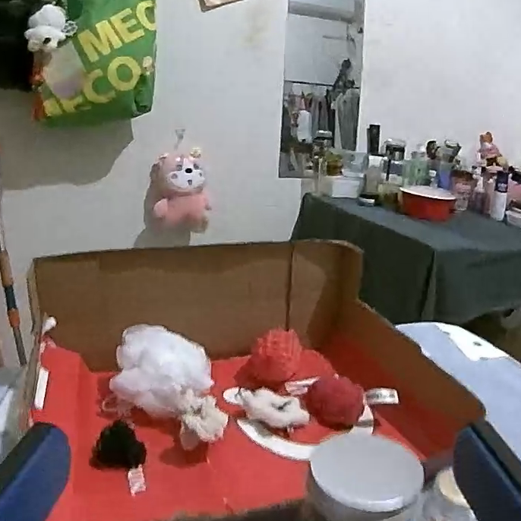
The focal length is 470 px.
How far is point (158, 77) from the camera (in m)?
1.267
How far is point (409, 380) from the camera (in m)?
0.439
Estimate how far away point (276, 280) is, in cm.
52.8
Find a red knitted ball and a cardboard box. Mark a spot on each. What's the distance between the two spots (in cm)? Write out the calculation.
Red knitted ball: pixel (336, 401), depth ≈ 42.6 cm
Cardboard box: pixel (219, 295), depth ≈ 51.2 cm
Offset across the image ≈ 15.4 cm
Depth offset = 51.2 - 42.6 = 8.6 cm
Total distance = √(offset across the image² + depth offset²) = √(15.4² + 8.6²) = 17.6 cm
